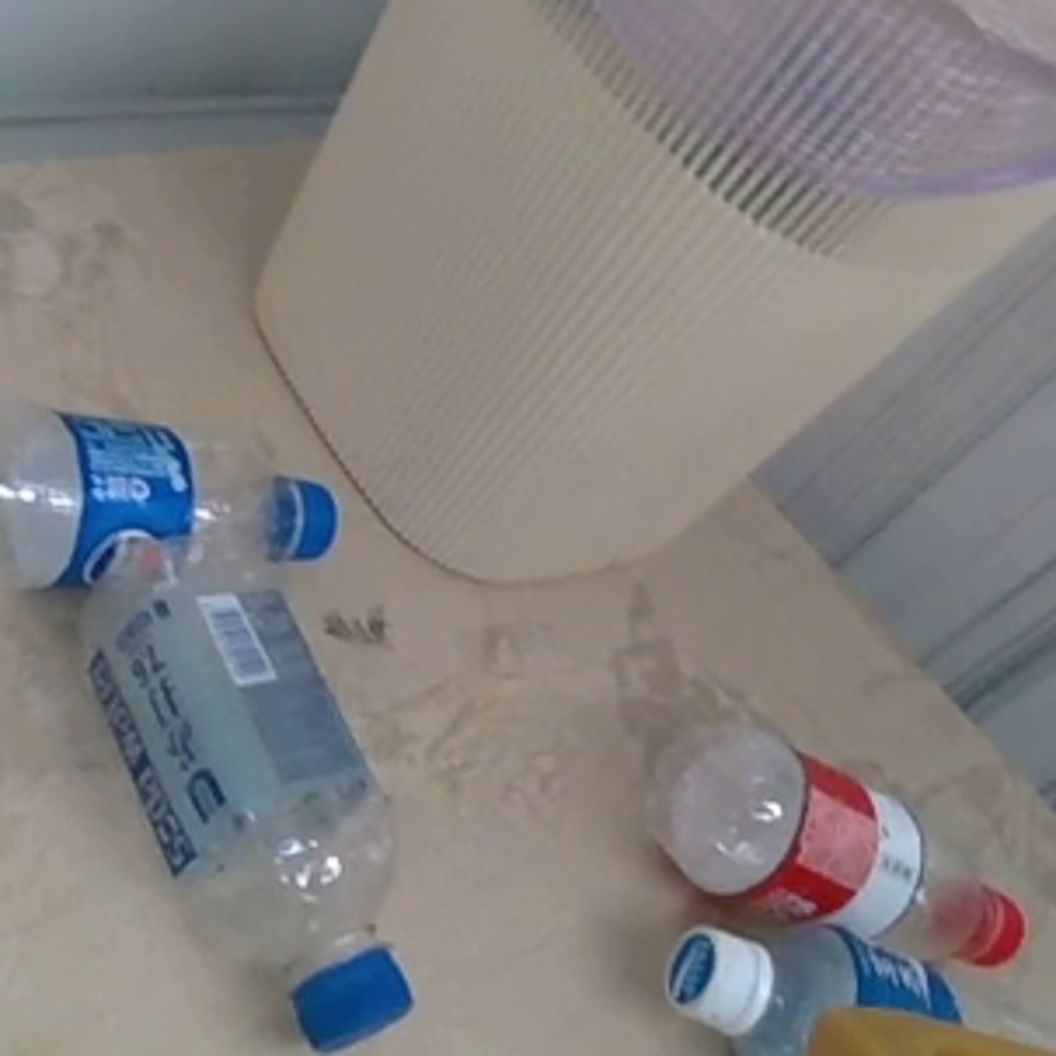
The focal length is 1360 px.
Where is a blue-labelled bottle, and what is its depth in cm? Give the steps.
Location: (252, 778)
Edges: (149, 543), (366, 1038)
Size in pixels = sqrt((366 - 149)**2 + (1038 - 543)**2) = 540 px
Real size ~ 16.3 cm
Depth = focal length * real size / size in pixels = 1360 * 16.3 / 540 = 41.1 cm
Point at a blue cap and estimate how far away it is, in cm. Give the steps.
Location: (343, 1005)
Edges: (299, 1026), (402, 974)
Size in pixels = sqrt((402 - 299)**2 + (1026 - 974)**2) = 115 px
Real size ~ 3.2 cm
Depth = focal length * real size / size in pixels = 1360 * 3.2 / 115 = 37.8 cm
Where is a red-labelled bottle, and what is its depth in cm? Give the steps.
Location: (768, 831)
Edges: (800, 923), (874, 788)
Size in pixels = sqrt((874 - 800)**2 + (923 - 788)**2) = 154 px
Real size ~ 5.6 cm
Depth = focal length * real size / size in pixels = 1360 * 5.6 / 154 = 49.5 cm
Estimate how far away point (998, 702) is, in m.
0.760
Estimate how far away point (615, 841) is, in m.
0.520
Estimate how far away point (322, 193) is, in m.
0.563
